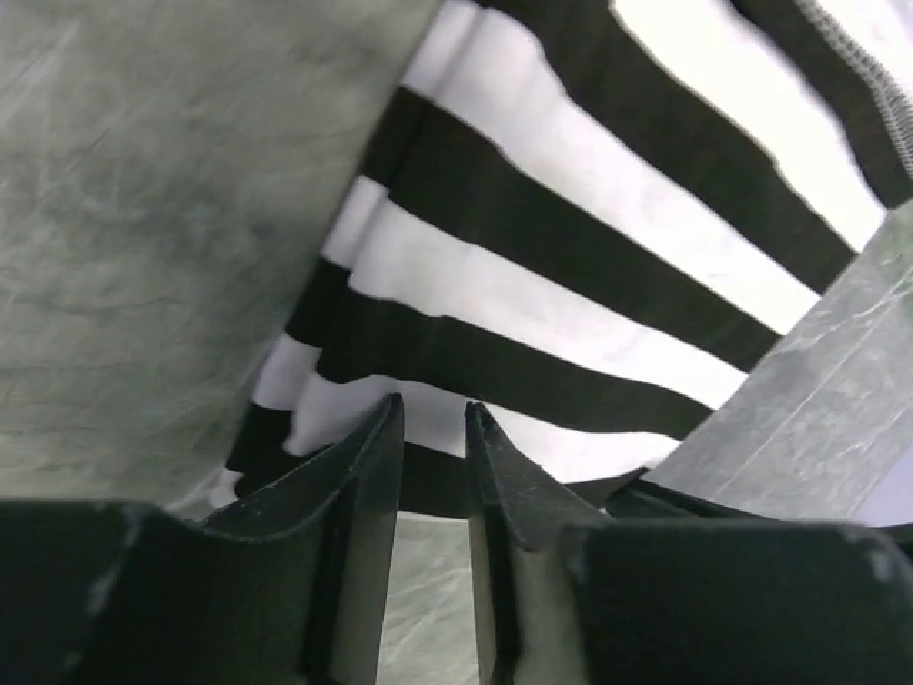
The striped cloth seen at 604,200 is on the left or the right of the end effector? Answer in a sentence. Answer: Relative to my fingers, the striped cloth seen at 604,200 is on my right.
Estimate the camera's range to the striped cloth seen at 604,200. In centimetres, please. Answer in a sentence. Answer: The striped cloth seen at 604,200 lies at roughly 14.6 cm from the camera.
